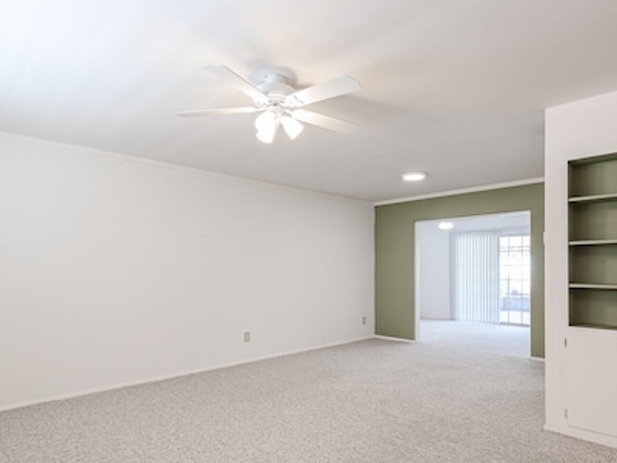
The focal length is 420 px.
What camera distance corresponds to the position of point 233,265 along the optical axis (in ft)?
17.6

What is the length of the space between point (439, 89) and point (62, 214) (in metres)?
3.50

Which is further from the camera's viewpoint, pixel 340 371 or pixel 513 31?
pixel 340 371

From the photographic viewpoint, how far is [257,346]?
5.53 m

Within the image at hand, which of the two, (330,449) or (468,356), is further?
(468,356)

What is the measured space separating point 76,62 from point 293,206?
12.7 ft

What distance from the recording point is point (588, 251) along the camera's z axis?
3.16 metres

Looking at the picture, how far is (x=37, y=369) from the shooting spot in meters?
3.78

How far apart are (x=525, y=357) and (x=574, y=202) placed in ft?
10.7

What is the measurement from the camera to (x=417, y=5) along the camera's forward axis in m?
1.93

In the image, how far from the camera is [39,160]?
3.96 m

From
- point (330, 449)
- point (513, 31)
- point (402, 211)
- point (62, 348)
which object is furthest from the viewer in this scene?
point (402, 211)

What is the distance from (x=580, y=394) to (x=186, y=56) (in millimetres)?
3409

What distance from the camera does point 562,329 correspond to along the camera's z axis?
3.01 m

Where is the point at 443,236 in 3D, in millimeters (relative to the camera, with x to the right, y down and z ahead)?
(3414, 147, 10531)

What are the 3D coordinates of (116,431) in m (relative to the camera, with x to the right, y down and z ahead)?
(-1.44, 1.51, 3.08)

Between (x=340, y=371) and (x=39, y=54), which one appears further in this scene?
(x=340, y=371)

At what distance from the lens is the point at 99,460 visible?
2.60 meters

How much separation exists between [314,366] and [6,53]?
416cm

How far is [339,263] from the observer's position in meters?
6.75

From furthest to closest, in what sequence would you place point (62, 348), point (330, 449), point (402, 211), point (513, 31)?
point (402, 211)
point (62, 348)
point (330, 449)
point (513, 31)

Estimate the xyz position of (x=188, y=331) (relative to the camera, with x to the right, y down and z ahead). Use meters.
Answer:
(-1.40, 1.18, 4.85)

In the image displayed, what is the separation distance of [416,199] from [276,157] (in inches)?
121
